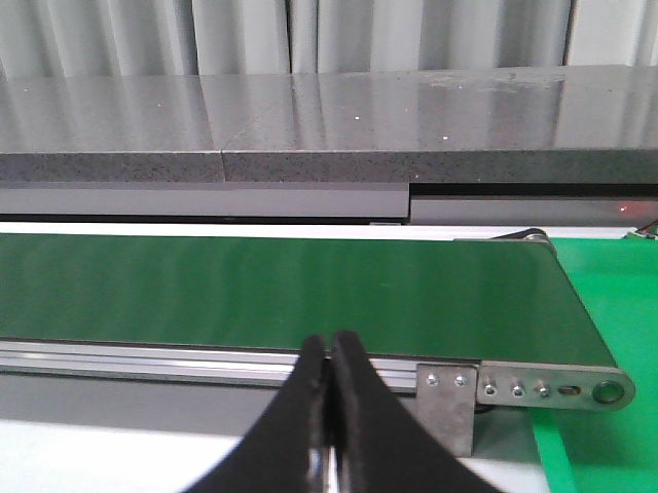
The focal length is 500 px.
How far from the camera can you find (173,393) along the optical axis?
0.374 m

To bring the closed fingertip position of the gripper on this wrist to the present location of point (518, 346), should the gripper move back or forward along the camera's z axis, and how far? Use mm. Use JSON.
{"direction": "forward", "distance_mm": 180}

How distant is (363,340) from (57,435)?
0.217 metres

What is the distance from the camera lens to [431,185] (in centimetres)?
60.7

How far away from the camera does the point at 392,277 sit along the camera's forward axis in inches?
14.65

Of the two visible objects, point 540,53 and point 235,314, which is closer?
point 235,314

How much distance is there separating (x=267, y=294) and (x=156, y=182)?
331 millimetres

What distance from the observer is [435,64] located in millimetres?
1109

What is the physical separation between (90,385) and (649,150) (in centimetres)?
57.7

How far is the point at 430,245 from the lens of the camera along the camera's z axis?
1.354 feet

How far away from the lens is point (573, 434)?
0.322m

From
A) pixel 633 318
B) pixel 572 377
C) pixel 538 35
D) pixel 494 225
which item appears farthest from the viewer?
pixel 538 35

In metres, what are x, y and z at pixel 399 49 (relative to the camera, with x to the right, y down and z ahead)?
(0.159, -0.399, 1.098)

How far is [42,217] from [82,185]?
8.3 cm

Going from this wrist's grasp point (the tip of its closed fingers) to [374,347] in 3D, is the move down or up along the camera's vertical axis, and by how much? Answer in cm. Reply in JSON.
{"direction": "down", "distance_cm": 3.5}

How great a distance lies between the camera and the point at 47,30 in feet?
3.622

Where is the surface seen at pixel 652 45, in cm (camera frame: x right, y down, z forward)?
(66.6, -38.6, 103.9)

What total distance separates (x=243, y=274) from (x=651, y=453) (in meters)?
0.289

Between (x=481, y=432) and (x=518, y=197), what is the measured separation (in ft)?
1.120

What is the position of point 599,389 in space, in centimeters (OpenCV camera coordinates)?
(14.9, 8.4, 27.7)

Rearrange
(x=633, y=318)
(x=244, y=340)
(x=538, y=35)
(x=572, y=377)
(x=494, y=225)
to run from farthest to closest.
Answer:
(x=538, y=35)
(x=494, y=225)
(x=633, y=318)
(x=244, y=340)
(x=572, y=377)

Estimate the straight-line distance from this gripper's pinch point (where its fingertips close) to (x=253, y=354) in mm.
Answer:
198

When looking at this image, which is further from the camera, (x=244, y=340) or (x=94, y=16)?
(x=94, y=16)

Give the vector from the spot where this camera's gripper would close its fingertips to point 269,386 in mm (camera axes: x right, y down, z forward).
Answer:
(-41, 73, 233)

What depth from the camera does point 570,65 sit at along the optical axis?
1080 mm

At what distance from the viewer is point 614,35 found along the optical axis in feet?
3.420

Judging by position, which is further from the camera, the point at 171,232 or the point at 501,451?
the point at 171,232
